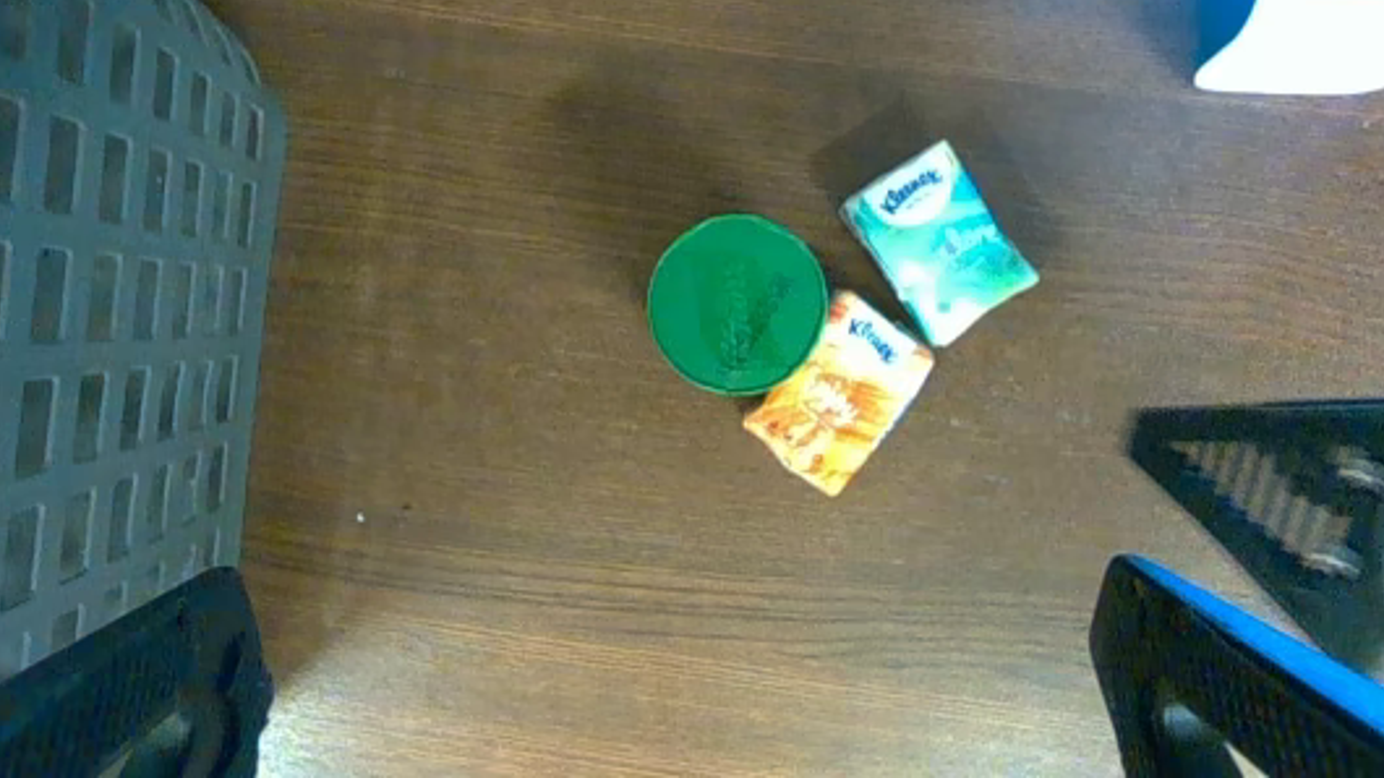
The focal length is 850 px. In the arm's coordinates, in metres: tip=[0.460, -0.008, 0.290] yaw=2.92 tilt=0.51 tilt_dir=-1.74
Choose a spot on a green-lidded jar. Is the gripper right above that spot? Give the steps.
Green-lidded jar: pixel (740, 296)
Where the gripper would land: (698, 415)
Error right in the image ~ 0.015 m
Error up in the image ~ 0.050 m
Image right, in the arm's axes = (cos(yaw), sin(yaw)) = (cos(2.92), sin(2.92)) = (-0.976, 0.220)
Image up, in the arm's axes = (-sin(yaw), cos(yaw)) = (-0.220, -0.976)
Move = error right * image right + error up * image up = 0.015 * (-0.976, 0.220) + 0.050 * (-0.220, -0.976) = (-0.026, -0.046) m
Target = tip + move = (0.460, -0.008) + (-0.026, -0.046) = (0.434, -0.054) m
Length of the move = sqrt((-0.026)**2 + (-0.046)**2) = 0.053 m
Lined up (within 0.02 m)? 0.053 >= 0.02, so no
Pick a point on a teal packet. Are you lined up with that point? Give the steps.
Teal packet: pixel (920, 217)
Where the gripper would land: (698, 415)
Error right in the image ~ 0.093 m
Error up in the image ~ 0.087 m
Image right, in the arm's axes = (cos(yaw), sin(yaw)) = (cos(2.92), sin(2.92)) = (-0.976, 0.220)
Image up, in the arm's axes = (-sin(yaw), cos(yaw)) = (-0.220, -0.976)
Move = error right * image right + error up * image up = 0.093 * (-0.976, 0.220) + 0.087 * (-0.220, -0.976) = (-0.110, -0.064) m
Target = tip + move = (0.460, -0.008) + (-0.110, -0.064) = (0.350, -0.072) m
Length of the move = sqrt((-0.110)**2 + (-0.064)**2) = 0.127 m
Lined up (within 0.02 m)? 0.127 >= 0.02, so no
